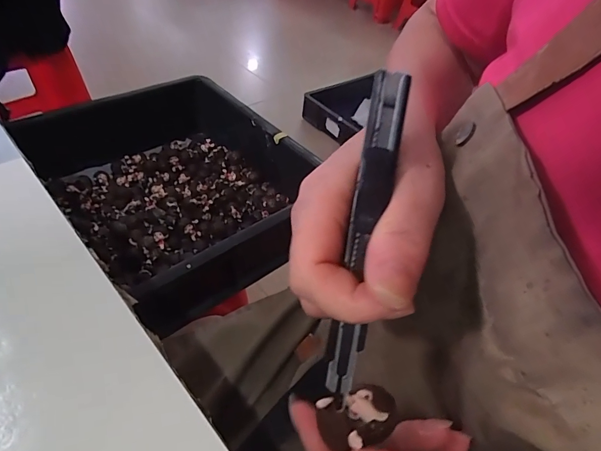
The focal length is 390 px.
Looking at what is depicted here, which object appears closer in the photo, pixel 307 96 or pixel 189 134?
pixel 189 134

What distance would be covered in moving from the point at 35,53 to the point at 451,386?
132.4 cm

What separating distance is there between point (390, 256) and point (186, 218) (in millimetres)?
513

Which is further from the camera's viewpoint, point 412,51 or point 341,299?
point 412,51

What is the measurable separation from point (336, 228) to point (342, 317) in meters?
0.035

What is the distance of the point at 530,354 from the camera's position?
0.480ft

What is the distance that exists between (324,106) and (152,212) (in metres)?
1.183

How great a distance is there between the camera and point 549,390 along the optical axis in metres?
0.150

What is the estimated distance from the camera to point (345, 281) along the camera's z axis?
0.499 feet

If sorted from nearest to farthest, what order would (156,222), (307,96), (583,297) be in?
(583,297)
(156,222)
(307,96)

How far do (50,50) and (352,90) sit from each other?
1.143m

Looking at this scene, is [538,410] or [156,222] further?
[156,222]

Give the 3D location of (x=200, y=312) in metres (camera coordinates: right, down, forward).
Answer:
(-0.138, 0.120, 0.542)

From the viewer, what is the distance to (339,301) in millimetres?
149

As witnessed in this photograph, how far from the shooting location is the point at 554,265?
13.3cm

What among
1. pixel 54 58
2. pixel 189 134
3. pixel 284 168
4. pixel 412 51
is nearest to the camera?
pixel 412 51

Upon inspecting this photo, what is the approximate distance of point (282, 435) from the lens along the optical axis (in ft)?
1.013

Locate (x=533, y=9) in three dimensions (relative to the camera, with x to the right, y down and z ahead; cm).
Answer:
(11.3, -10.4, 19.0)

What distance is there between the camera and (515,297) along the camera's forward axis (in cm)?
14.9

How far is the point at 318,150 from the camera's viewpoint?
1.760 metres

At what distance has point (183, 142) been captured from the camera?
78.5 centimetres

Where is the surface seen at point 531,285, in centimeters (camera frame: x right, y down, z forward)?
(8.3, 2.2, 14.2)

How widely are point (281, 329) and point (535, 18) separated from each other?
0.305 m
